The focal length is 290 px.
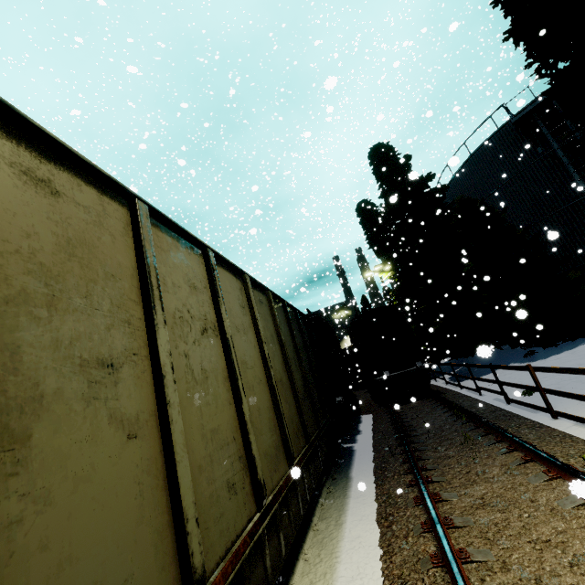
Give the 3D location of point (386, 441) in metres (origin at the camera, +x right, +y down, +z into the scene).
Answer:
(2.94, 4.69, 9.17)

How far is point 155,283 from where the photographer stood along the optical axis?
7.60 ft

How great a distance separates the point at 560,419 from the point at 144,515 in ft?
31.0

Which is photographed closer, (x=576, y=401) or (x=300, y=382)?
(x=300, y=382)

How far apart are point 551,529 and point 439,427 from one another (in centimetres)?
576

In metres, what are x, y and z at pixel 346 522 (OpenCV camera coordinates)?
(0.94, 3.99, 5.07)

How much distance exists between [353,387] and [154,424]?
34.8 m

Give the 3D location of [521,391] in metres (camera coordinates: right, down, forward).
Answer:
(8.08, 3.50, 10.33)

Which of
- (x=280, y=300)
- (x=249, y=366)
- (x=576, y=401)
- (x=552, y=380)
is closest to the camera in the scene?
(x=249, y=366)

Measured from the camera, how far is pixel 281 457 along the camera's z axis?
12.2 ft

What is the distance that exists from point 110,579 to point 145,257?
1.89m

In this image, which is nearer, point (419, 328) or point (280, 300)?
point (280, 300)

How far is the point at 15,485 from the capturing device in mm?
1147

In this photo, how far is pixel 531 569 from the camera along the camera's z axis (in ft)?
10.1

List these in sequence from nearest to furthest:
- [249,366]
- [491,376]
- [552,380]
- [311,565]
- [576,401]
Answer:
[249,366], [311,565], [576,401], [552,380], [491,376]

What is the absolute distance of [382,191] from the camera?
21.4 meters

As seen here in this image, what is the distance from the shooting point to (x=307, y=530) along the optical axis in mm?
5016

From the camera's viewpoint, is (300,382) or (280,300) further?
(280,300)

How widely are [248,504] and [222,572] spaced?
0.64 meters

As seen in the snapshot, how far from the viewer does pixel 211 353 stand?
2945 millimetres

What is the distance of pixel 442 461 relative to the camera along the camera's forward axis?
645 centimetres

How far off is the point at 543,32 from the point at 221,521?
1288 centimetres

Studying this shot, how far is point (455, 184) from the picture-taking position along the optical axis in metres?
21.8
